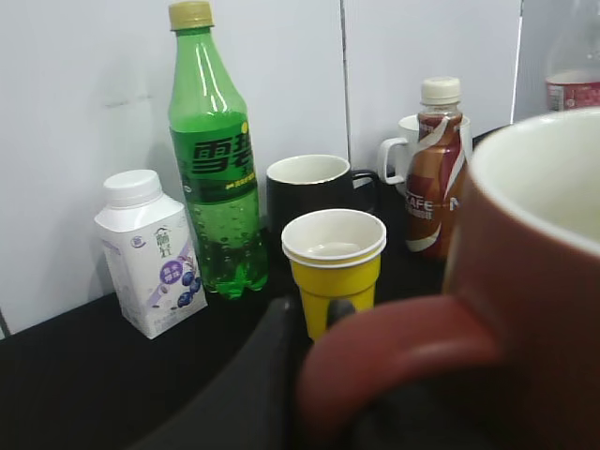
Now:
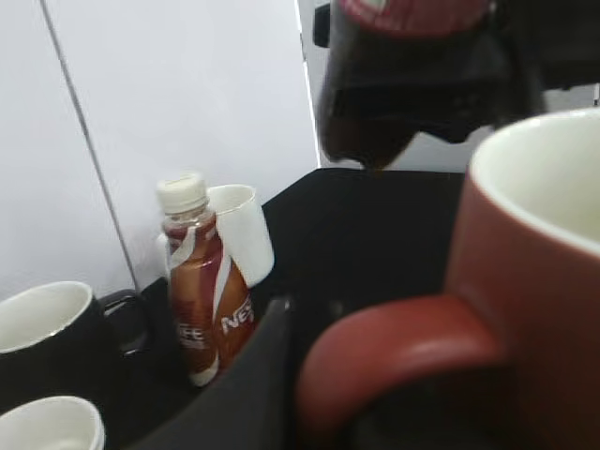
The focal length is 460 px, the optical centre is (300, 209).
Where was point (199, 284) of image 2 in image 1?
[439, 166]
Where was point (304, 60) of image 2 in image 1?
[520, 15]
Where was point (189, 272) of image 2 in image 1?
[433, 155]
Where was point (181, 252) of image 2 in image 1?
[430, 138]
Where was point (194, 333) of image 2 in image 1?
[426, 205]
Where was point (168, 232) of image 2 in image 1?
[423, 120]
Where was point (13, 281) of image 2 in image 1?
[280, 153]
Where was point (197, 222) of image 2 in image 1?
[448, 115]
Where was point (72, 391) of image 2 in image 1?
hidden
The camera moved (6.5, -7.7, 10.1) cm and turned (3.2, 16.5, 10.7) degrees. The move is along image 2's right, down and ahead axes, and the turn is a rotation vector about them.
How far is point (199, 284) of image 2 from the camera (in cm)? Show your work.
Same point in image 1: (439, 166)
Lens distortion: small
Corrected for the turn = (439, 166) rotated by (-3.2, -16.5, -10.7) degrees = (295, 181)
Parallax in y = 181 − 284 = -103 px
Pixels from centre = 181 − 209 = -28 px
Depth = (focal length × move down − pixels from centre × move ahead) / parallax = (460 × (-7.7) − (-28) × 10.1) / (-103) = (-3542 − (-282.8)) / (-103) = -3259.2 / (-103) = 31.6 cm
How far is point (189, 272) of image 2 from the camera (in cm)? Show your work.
Same point in image 1: (433, 155)
Lens distortion: small
Corrected for the turn = (433, 155) rotated by (-3.2, -16.5, -10.7) degrees = (288, 172)
Parallax in y = 172 − 272 = -100 px
Pixels from centre = 172 − 209 = -37 px
Depth = (focal length × move down − pixels from centre × move ahead) / parallax = (460 × (-7.7) − (-37) × 10.1) / (-100) = (-3542 − (-373.7)) / (-100) = -3168.3 / (-100) = 31.7 cm
